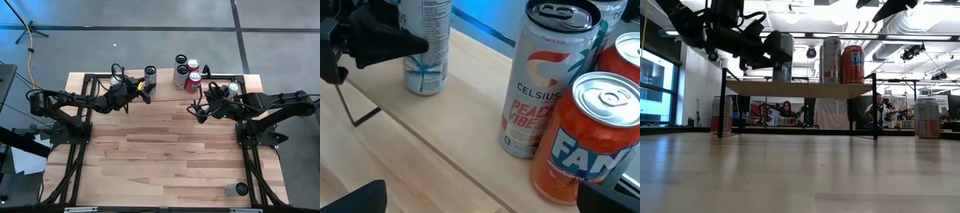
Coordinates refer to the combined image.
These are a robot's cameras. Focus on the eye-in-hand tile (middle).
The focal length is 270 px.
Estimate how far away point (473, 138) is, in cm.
31.8
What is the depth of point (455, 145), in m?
0.312
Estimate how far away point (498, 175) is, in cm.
28.9
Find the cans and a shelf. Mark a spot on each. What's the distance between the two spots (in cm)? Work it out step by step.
Cans: at (589, 138), depth ≈ 18.4 cm
Shelf: at (466, 175), depth ≈ 29.3 cm
Difference in the image plane ≈ 9.1 cm
Depth difference = 29.3 - 18.4 = 10.9 cm
Straight-line distance = sqrt(difference in the image plane^2 + depth difference^2) = sqrt(9.1^2 + 10.9^2) = 14.2 cm
